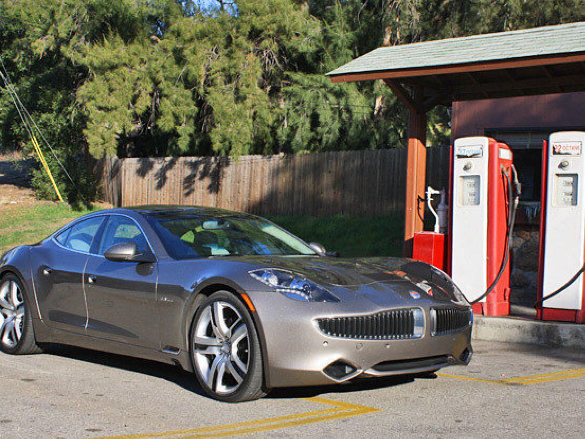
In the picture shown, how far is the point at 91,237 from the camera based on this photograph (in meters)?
6.73

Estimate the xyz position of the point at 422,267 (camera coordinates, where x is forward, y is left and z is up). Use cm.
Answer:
(636, -108, -40)

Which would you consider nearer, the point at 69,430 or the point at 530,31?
the point at 69,430

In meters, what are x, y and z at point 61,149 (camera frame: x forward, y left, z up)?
(30.40, 9.19, 2.78)

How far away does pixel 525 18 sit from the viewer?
23608 millimetres

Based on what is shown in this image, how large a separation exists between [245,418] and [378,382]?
146cm

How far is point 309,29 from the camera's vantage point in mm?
24537

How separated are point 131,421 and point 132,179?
81.7 feet

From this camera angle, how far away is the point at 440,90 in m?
13.2

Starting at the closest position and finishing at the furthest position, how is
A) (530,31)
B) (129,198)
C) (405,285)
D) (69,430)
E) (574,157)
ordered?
(69,430)
(405,285)
(574,157)
(530,31)
(129,198)

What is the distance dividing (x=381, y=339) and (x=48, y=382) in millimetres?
2687

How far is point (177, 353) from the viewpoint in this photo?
5.58 m

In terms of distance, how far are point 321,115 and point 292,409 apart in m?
19.3

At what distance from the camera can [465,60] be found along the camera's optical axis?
1116cm

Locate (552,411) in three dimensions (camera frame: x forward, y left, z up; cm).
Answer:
(498, -171, -126)

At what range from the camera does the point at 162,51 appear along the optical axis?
26109 mm

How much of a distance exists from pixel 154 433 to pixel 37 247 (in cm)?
329

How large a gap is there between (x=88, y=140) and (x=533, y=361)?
21123 millimetres

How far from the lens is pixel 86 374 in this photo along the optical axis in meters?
6.31

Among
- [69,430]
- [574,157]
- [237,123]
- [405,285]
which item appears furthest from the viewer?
[237,123]

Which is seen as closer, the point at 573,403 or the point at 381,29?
the point at 573,403

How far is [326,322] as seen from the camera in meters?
5.01

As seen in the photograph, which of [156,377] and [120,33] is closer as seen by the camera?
[156,377]
